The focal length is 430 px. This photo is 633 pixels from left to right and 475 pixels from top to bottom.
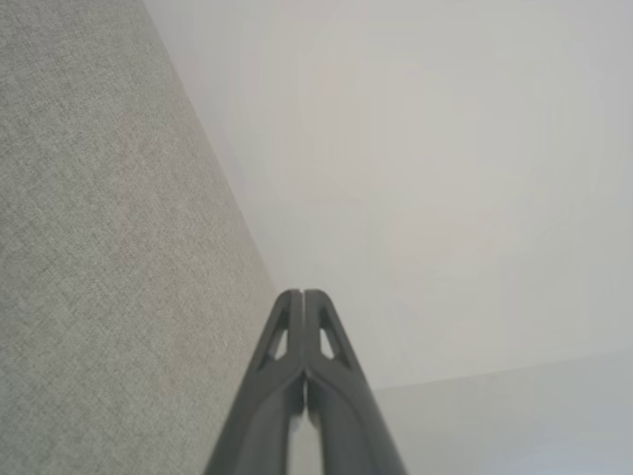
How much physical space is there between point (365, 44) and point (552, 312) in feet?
1.70

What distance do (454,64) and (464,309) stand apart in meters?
0.40

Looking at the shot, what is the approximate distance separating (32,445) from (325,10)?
1.701 feet

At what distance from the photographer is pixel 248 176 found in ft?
2.13

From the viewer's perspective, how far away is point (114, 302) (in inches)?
8.15

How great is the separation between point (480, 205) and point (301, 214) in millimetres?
267

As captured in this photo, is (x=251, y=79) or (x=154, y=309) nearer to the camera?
(x=154, y=309)

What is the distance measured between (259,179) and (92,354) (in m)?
0.48

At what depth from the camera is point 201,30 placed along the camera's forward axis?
54.1 centimetres

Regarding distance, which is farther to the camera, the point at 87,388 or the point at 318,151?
the point at 318,151

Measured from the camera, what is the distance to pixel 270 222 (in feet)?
2.26

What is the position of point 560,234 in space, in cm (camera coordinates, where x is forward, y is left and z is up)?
(63.0, -35.8, 0.5)

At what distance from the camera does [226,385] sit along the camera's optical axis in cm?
29.0

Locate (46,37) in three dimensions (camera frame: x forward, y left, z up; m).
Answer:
(0.206, 0.135, 0.100)

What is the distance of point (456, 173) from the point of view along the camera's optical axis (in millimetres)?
608

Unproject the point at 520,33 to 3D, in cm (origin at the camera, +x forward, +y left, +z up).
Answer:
(50.7, -24.5, 24.5)

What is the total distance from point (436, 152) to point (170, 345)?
46.9 cm

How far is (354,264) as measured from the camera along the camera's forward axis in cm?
71.2

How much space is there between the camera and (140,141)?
0.26 metres

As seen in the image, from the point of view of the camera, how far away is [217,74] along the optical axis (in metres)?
0.57

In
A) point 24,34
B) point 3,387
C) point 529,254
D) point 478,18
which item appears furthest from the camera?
point 529,254

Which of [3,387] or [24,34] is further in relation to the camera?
[24,34]

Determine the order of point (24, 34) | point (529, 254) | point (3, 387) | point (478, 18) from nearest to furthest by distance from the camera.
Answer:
1. point (3, 387)
2. point (24, 34)
3. point (478, 18)
4. point (529, 254)
